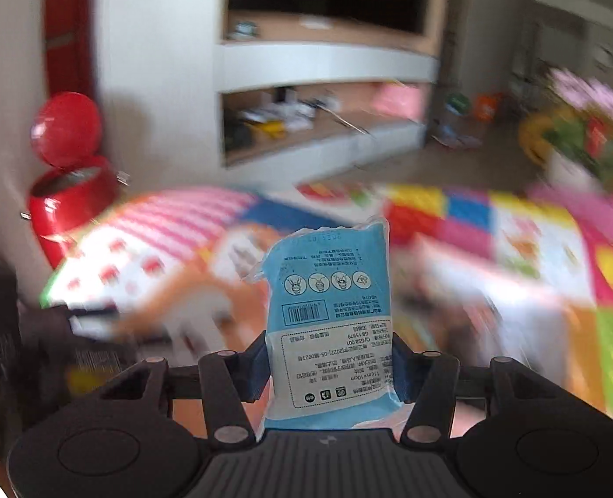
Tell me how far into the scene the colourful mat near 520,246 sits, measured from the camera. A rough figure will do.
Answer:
~0.46 m
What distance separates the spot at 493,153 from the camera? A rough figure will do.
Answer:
~2.42 m
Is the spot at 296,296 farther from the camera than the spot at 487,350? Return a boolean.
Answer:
false
